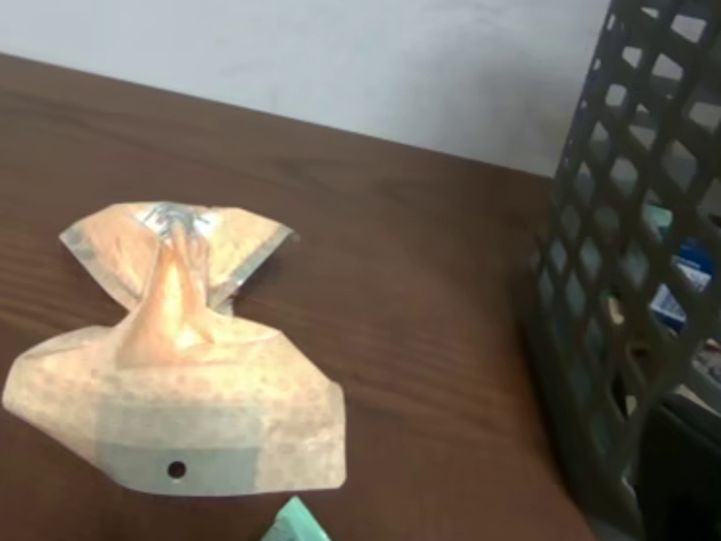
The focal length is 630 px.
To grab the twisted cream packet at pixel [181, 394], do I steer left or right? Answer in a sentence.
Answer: Horizontally, the twisted cream packet at pixel [181, 394] is offset from the gripper to the left.
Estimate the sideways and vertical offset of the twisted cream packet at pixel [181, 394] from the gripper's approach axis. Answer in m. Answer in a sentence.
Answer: The alignment correction needed for the twisted cream packet at pixel [181, 394] in the gripper's frame is 0.041 m left and 0.108 m down.
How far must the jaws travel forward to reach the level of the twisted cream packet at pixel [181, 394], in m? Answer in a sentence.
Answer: Measured along the approach axis, the fingertips are short of the twisted cream packet at pixel [181, 394] by 0.129 m.
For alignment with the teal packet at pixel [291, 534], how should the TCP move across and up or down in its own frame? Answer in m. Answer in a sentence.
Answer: To line the gripper up with the teal packet at pixel [291, 534] in its own frame, it should move 0.005 m right and 0.151 m down.
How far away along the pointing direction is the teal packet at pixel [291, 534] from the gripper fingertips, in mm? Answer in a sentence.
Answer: Along where the gripper points, the separation between its tips and the teal packet at pixel [291, 534] is 97 mm.
